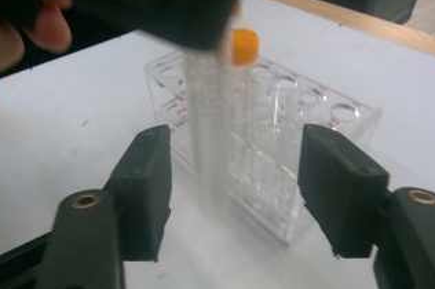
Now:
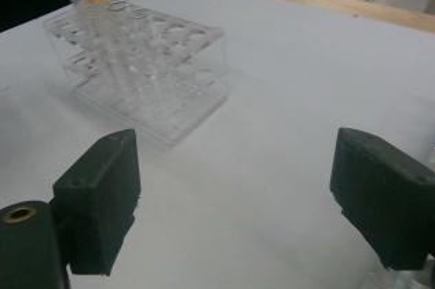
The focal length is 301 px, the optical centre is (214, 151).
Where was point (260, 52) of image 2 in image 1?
[385, 118]
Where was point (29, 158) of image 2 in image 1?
hidden
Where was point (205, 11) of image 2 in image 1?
[308, 51]
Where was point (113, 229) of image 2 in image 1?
on the gripper
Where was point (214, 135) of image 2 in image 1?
hidden
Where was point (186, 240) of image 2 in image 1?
out of view
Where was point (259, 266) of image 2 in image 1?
out of view
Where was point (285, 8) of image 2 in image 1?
[407, 59]
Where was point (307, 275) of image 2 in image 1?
out of view
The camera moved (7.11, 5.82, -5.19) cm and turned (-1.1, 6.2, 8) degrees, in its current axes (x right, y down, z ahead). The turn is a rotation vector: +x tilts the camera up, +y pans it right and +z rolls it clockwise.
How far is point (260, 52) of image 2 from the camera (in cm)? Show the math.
Match in image 1: (385, 118)
Lens distortion: small
Without the rotation = (385, 118) rotated by (1.1, -6.2, -8) degrees = (339, 94)
Shift in x = 339 − 260 = 79 px
Pixels from centre = 339 − 214 = 125 px
Depth = (focal length × move right − pixels from centre × move ahead) ÷ shift = (301 × 7.11 − 125 × (-5.19)) ÷ 79 = (2140.11 − (-648.75)) ÷ 79 = 2788.86 ÷ 79 = 35.3 cm
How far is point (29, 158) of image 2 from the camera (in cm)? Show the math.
Match in image 1: hidden, so can't triangulate
Depth ≈ 26.4 cm
